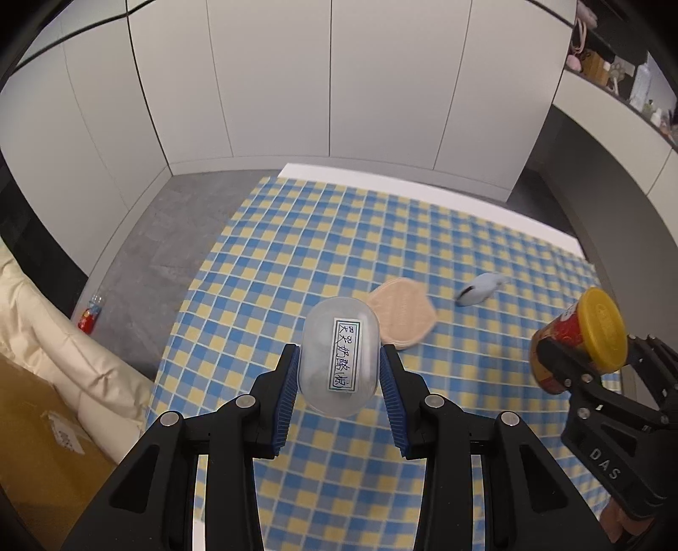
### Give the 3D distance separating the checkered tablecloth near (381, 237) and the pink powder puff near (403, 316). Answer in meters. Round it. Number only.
0.11

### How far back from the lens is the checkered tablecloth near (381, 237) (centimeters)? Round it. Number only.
29

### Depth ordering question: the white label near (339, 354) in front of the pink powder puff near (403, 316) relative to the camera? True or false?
true

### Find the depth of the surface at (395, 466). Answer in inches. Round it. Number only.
7

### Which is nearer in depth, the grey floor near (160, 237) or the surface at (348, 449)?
surface at (348, 449)

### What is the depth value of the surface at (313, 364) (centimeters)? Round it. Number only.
11

